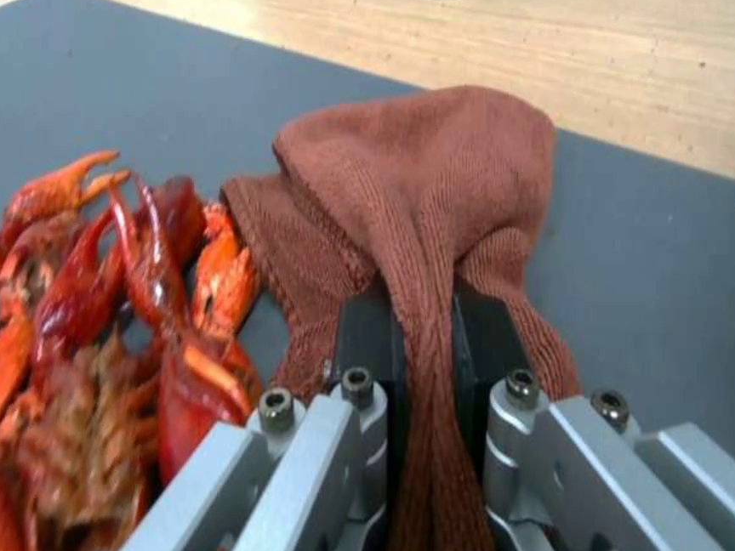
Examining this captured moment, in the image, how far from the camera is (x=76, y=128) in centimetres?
28.3

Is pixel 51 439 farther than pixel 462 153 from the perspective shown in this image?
No

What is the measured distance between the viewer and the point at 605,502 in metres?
0.061

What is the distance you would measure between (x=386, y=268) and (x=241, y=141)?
15.9cm

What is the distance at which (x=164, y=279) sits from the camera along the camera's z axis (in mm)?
148

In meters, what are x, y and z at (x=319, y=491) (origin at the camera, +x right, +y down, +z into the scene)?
(-0.007, 0.025, 0.063)

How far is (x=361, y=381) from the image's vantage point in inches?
3.44

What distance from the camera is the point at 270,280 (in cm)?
15.2

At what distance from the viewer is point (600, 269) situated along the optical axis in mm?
170

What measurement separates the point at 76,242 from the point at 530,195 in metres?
0.175

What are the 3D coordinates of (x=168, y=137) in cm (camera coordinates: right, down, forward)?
(-12.2, -6.4, 25.7)

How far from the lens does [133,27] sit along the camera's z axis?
1.205ft

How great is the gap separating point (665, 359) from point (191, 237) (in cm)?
18.4

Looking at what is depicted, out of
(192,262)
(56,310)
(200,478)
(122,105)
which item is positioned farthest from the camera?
(122,105)

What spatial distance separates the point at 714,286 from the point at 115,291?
0.746ft

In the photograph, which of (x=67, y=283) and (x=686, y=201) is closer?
(x=67, y=283)

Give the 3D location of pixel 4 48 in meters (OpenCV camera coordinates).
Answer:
(-0.318, -0.150, 0.373)

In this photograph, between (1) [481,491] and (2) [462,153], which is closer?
(1) [481,491]

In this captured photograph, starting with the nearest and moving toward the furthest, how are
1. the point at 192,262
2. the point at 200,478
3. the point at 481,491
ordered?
the point at 200,478 < the point at 481,491 < the point at 192,262

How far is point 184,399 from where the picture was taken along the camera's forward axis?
10.5 centimetres

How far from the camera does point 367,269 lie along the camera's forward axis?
136 millimetres

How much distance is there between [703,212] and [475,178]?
0.119 meters

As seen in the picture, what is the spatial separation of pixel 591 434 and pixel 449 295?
0.166 ft
